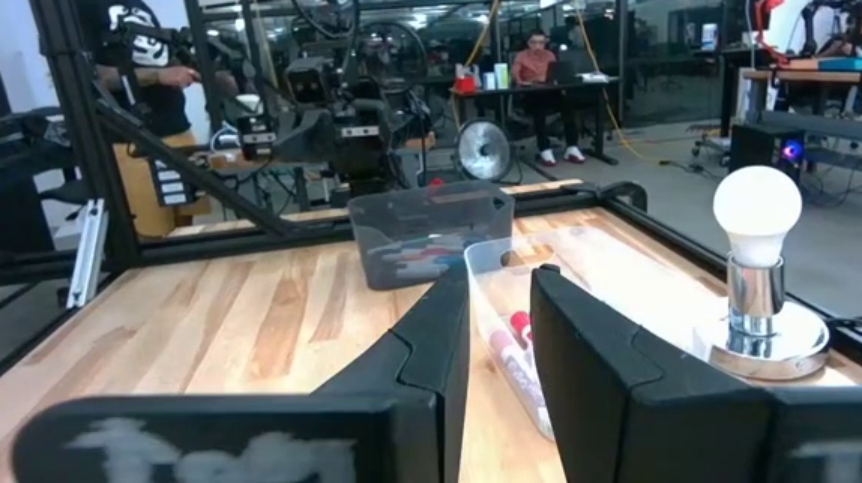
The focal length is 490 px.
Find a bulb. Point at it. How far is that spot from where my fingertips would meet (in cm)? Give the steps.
Where the fingertips would meet: at (509, 292), depth ≈ 10.9 cm
Bulb: at (759, 195), depth ≈ 35.6 cm
Ahead = object depth − fingertip depth = 35.6 − 10.9 = 24.7 cm
Right of the fingertips ≈ 20.7 cm
Down from the fingertips ≈ -2.8 cm
Straight-line distance = √(ahead² + right² + down²) = √(24.7² + 20.7² + (-2.8)²) = 32.3 cm
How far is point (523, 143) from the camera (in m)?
4.09
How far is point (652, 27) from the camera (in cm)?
423.9
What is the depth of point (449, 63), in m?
3.90
